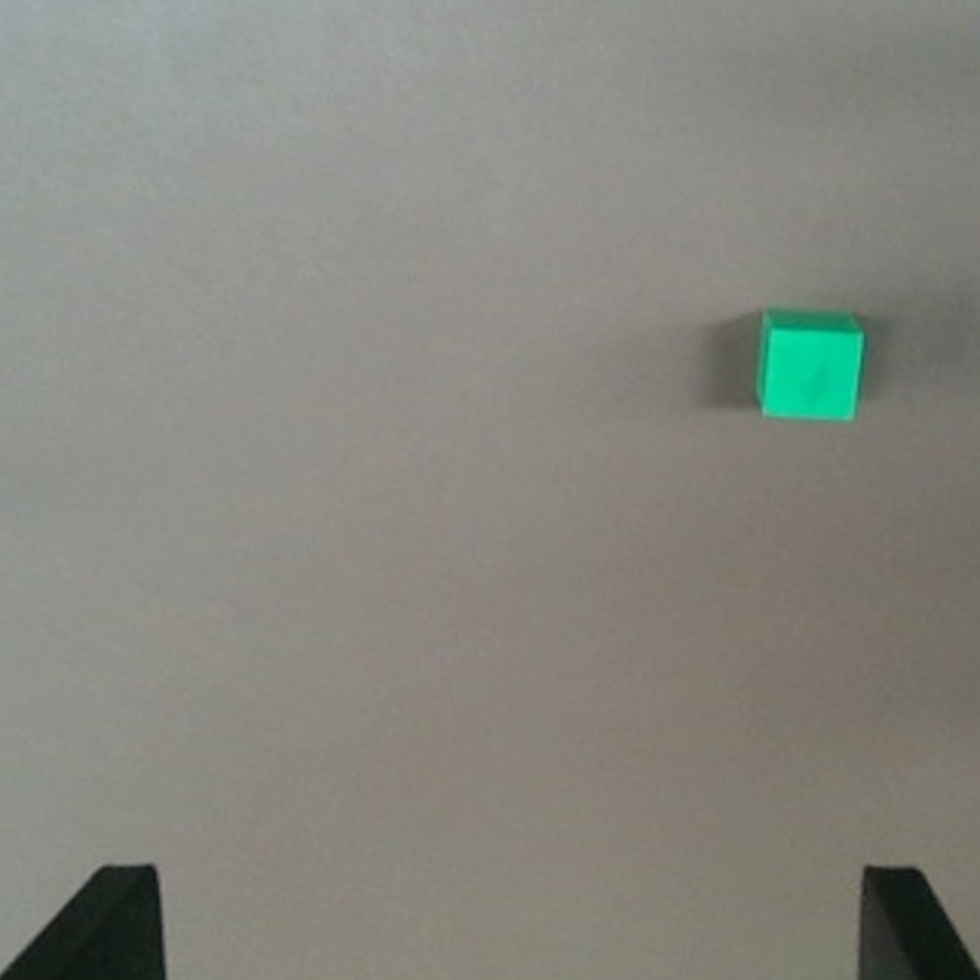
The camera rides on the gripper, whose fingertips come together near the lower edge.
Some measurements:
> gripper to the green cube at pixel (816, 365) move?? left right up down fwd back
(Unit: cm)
right: 9.8 / up: 8.7 / forward: 30.4
